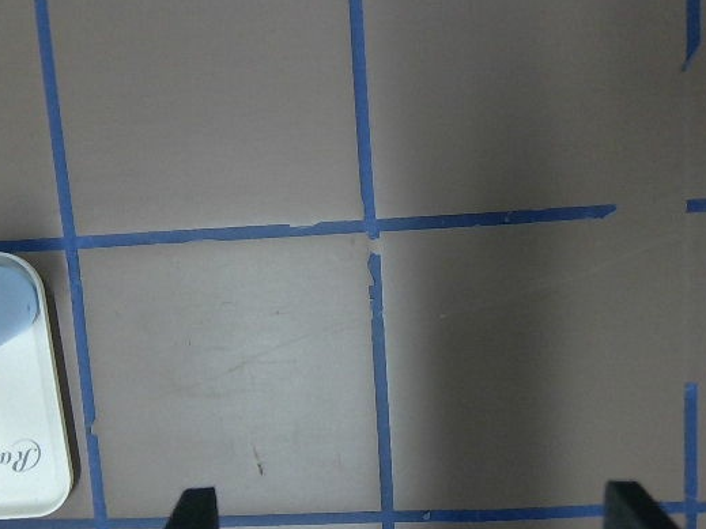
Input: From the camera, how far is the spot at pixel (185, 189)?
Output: 50.1 centimetres
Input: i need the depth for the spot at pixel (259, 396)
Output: 51.6 centimetres
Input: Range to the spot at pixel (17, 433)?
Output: 53.6 centimetres
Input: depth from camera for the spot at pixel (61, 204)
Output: 51.0 centimetres
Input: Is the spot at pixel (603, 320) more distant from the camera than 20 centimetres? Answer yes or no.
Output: yes
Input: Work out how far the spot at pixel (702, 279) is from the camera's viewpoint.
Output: 47.7 centimetres
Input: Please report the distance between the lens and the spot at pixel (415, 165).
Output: 48.4 centimetres
